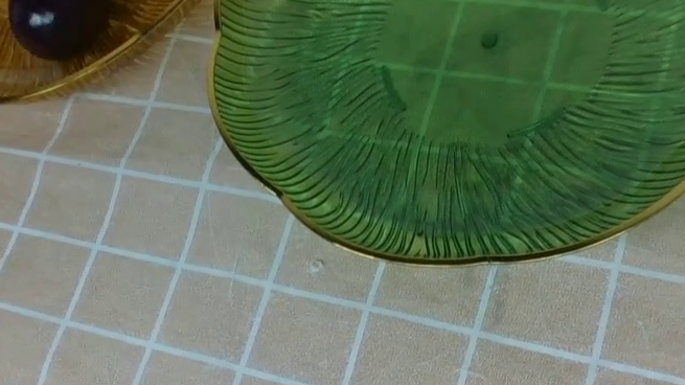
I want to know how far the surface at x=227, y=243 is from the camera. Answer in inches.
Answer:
That's 16.9 in.
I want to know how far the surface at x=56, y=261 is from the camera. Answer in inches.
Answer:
That's 17.9 in.
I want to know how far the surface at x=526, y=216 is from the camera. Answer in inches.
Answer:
That's 15.1 in.
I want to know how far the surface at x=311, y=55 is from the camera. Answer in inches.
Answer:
That's 17.5 in.
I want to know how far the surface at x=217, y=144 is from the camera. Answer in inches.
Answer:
That's 17.8 in.
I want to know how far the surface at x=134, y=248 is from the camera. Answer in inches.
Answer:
That's 17.4 in.
